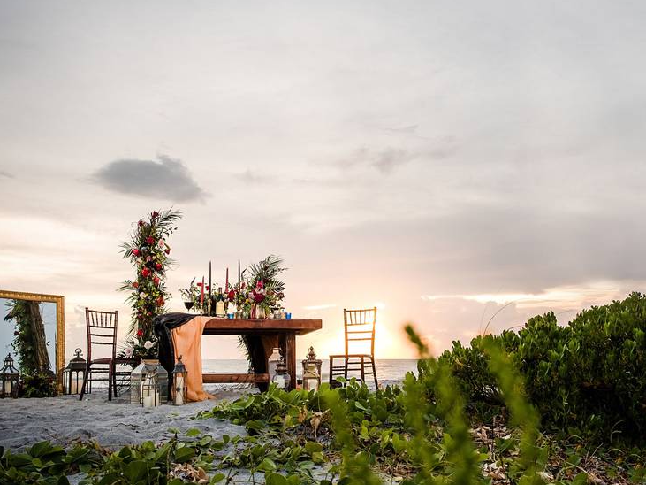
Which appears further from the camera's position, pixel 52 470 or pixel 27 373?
pixel 27 373

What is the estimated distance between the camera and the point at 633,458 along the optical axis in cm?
341

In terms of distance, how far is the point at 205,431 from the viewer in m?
3.84

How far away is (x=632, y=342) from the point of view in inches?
143

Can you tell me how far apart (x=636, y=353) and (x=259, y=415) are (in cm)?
255

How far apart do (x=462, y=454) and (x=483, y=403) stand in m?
3.61

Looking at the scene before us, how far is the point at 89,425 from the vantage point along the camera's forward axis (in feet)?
13.3

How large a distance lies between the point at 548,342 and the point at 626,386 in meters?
0.53

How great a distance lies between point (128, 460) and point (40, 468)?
419 millimetres

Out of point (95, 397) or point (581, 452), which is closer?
point (581, 452)

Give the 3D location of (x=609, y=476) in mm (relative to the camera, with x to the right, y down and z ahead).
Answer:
(1521, 1242, 3035)

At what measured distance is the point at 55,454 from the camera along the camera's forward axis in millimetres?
3122

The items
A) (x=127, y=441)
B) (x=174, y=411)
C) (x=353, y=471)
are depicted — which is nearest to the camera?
(x=353, y=471)

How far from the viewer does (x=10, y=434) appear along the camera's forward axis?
11.9 ft

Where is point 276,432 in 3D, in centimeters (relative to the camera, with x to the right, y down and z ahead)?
(-30, 121, 373)

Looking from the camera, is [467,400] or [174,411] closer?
[467,400]

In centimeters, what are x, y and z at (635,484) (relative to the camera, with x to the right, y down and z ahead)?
(158, 122, 289)

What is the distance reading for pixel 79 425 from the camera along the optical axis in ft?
13.5

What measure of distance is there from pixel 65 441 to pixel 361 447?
1800 mm

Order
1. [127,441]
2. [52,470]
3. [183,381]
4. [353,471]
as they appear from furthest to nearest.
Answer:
[183,381], [127,441], [52,470], [353,471]

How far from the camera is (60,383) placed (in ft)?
29.7

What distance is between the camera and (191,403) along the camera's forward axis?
678 centimetres

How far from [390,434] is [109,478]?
5.23 ft
